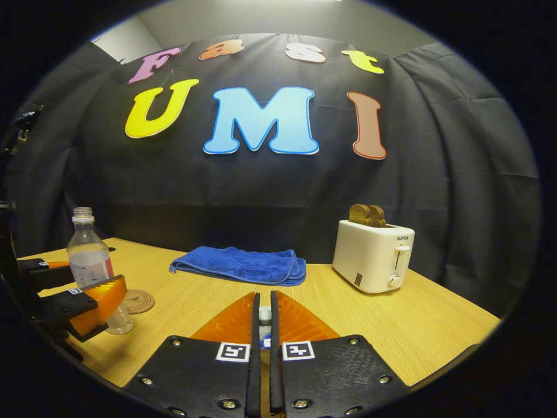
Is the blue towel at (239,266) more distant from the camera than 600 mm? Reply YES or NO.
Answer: NO
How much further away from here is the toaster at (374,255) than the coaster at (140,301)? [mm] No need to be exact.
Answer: 109 mm
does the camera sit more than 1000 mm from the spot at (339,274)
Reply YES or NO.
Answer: NO
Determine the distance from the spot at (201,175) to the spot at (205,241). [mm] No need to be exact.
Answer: 239 mm
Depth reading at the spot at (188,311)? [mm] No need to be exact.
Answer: 244 mm
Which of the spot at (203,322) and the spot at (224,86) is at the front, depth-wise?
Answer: the spot at (203,322)
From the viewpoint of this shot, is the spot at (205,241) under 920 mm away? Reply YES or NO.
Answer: YES
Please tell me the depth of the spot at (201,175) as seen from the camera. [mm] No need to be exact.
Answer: 519 mm
